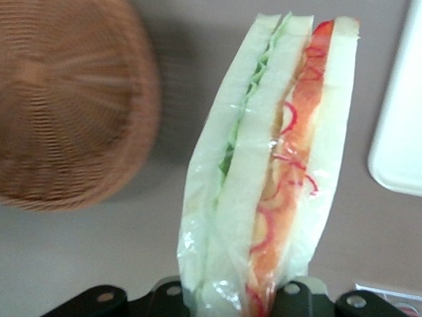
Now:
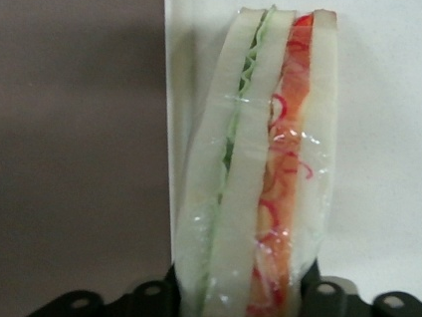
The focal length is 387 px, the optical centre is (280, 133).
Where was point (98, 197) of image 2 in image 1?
hidden
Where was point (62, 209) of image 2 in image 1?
hidden
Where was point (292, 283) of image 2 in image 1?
moved
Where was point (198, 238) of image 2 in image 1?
moved
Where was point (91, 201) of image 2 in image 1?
hidden
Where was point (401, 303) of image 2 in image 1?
on the gripper
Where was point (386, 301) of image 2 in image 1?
on the gripper
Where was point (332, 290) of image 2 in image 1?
on the gripper
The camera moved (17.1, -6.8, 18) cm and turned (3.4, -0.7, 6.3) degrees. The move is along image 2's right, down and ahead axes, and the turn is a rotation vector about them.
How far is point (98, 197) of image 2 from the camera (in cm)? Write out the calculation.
In image 1: hidden, so can't triangulate
Depth ≈ 23.0 cm
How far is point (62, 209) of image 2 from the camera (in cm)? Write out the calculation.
In image 1: hidden, so can't triangulate
Depth ≈ 23.3 cm
